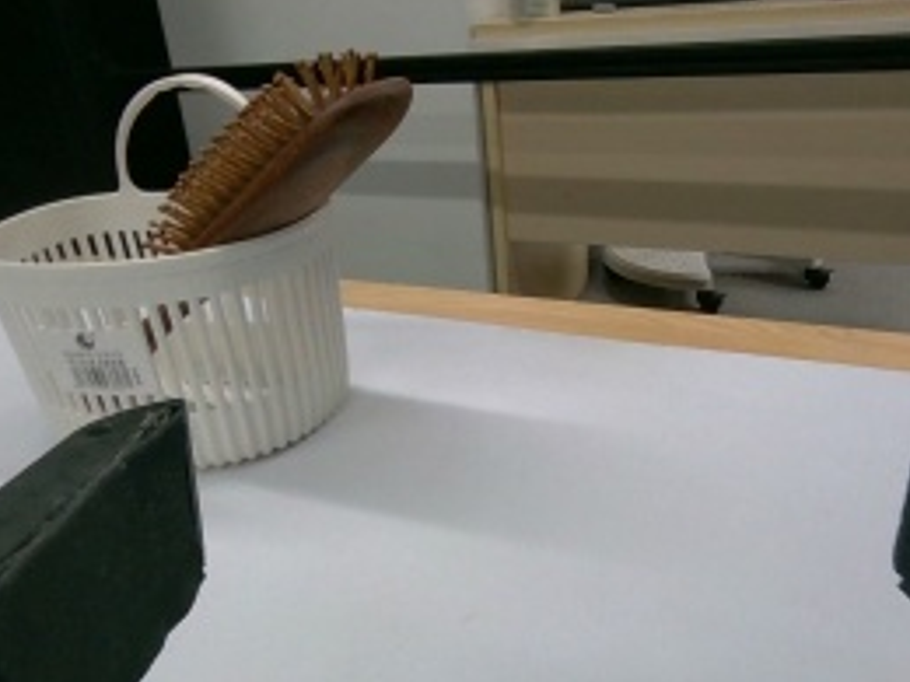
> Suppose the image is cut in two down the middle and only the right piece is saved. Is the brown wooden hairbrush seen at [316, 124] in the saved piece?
no
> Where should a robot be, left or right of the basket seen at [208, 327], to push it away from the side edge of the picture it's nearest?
left
